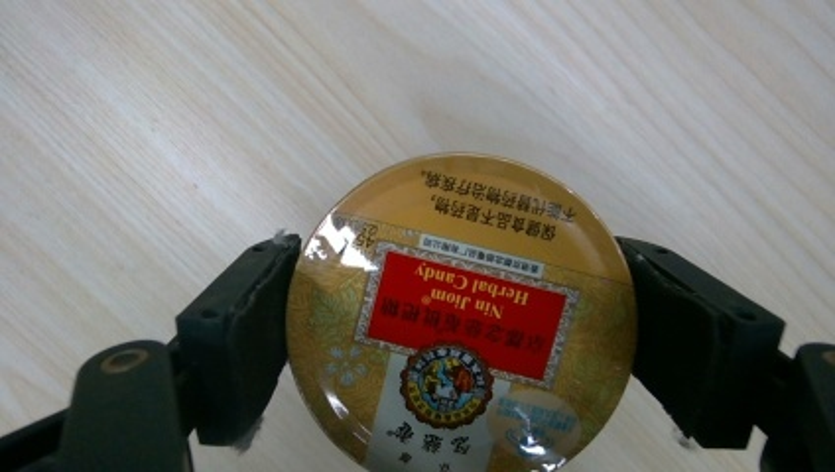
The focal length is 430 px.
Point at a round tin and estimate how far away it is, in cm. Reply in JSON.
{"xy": [461, 301], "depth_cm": 7.4}
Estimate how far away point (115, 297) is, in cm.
15.5
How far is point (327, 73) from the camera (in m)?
0.15
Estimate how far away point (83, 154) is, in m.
0.15
